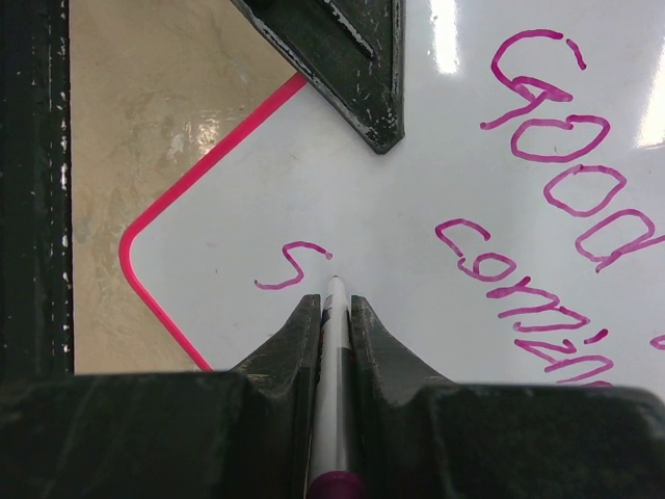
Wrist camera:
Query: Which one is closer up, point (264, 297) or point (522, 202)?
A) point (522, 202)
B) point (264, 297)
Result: A
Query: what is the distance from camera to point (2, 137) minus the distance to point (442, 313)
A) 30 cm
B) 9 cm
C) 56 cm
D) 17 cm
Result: B
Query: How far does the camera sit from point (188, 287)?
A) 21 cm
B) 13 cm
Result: A
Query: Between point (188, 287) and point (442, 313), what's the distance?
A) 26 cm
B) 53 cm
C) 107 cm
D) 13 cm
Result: D
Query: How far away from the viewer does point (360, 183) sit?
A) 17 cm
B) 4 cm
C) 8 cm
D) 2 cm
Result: A
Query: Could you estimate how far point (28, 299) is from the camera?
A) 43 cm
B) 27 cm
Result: B
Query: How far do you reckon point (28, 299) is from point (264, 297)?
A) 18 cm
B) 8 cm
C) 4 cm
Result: A
